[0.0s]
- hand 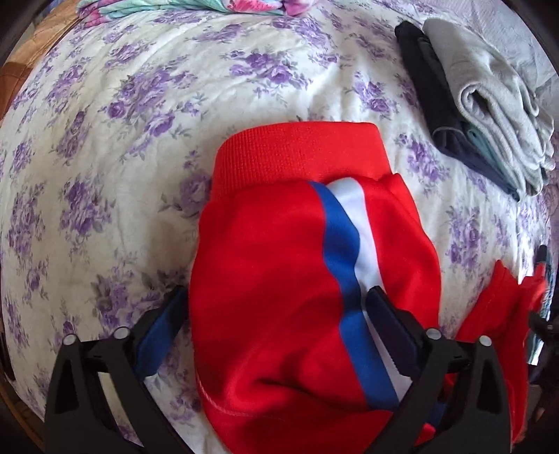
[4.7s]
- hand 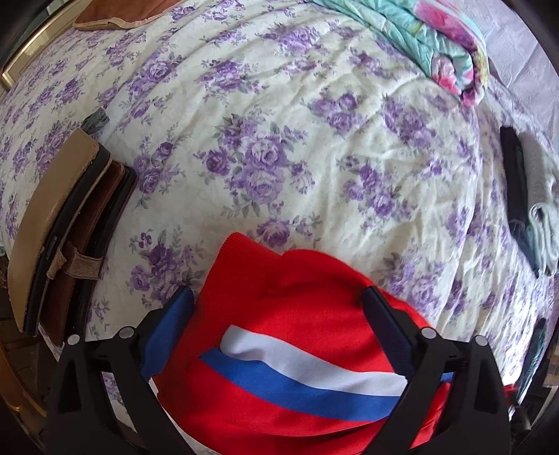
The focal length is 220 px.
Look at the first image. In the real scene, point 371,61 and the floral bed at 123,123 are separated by 0.267 m, point to point.
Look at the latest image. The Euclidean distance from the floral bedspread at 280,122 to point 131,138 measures 0.122 m.
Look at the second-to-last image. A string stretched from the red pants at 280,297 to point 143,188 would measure 0.102 m.
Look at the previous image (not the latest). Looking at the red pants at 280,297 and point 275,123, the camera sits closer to the red pants at 280,297.
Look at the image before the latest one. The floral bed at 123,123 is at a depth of 0.118 m.
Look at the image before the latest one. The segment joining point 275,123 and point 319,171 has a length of 0.050 m.
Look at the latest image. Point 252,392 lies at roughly 0.091 m from the camera.
